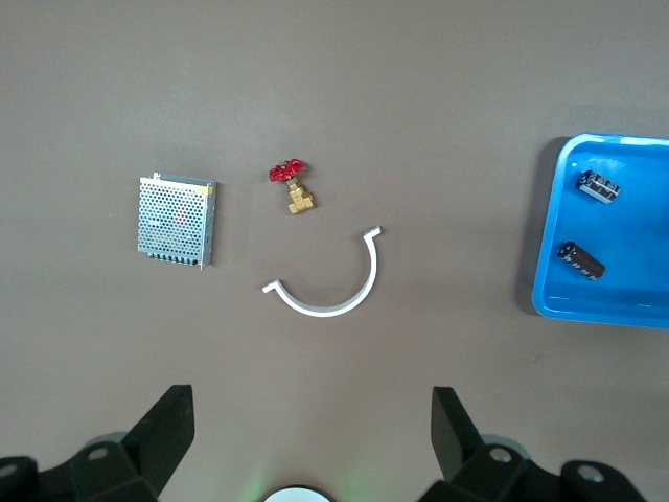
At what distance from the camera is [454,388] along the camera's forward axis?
657mm

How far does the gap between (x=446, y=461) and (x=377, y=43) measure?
1.829 feet

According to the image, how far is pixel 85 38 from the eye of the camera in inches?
22.63

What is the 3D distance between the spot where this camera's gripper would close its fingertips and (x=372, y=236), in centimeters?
43.7

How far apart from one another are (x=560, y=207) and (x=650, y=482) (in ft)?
1.64

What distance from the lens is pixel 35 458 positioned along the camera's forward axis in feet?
2.39

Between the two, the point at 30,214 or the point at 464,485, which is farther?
the point at 30,214

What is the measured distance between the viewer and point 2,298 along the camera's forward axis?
66.7cm

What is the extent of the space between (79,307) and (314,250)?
0.40 metres

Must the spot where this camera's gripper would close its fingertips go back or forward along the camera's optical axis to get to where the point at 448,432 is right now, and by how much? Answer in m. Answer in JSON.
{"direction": "back", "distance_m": 0.038}

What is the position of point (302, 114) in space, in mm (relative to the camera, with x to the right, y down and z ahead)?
(-51, -202, 581)

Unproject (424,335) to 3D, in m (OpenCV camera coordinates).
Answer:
(0.138, 0.126, 0.641)

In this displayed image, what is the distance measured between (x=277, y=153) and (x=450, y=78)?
0.26m

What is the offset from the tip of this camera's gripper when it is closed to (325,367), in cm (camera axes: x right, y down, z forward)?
(-1.0, 12.1, 49.8)

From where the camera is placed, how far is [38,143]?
610 mm

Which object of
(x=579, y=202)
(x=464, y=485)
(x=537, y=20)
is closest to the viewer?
(x=464, y=485)

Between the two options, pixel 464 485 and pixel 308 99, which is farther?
pixel 308 99

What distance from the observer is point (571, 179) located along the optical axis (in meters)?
0.58

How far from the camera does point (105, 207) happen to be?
62.6 centimetres

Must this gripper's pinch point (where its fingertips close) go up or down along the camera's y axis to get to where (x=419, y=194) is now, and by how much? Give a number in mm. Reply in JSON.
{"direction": "up", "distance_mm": 153}

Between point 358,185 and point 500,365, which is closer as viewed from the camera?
point 358,185

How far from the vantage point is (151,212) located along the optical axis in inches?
23.22

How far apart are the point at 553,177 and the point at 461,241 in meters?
0.16

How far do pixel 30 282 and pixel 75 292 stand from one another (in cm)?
7.6

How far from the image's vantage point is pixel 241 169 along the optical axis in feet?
1.98

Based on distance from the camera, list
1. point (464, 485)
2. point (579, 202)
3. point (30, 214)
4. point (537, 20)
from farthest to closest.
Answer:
1. point (30, 214)
2. point (579, 202)
3. point (537, 20)
4. point (464, 485)

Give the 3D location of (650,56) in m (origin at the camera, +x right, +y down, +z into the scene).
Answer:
(0.421, -0.267, 0.541)
